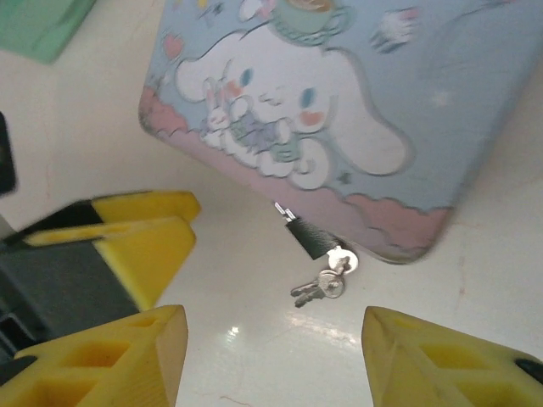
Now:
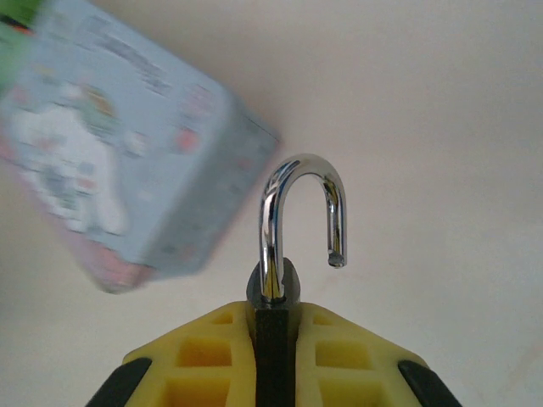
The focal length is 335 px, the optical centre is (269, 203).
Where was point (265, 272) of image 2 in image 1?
moved
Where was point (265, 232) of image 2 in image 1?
moved
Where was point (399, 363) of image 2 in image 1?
on the gripper
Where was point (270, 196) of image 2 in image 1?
moved
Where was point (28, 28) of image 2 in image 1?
out of view
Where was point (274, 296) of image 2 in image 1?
moved
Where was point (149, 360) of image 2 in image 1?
on the gripper
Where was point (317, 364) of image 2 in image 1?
on the gripper
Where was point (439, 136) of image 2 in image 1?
out of view
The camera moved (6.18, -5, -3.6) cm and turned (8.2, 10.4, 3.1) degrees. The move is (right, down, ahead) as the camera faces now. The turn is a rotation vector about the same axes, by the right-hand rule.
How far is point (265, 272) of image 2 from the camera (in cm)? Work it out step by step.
Match in image 1: it moved, so can't triangulate
Estimated depth ≈ 7.8 cm
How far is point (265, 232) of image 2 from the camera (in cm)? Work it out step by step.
Match in image 1: it moved, so can't triangulate
Estimated depth ≈ 7.9 cm
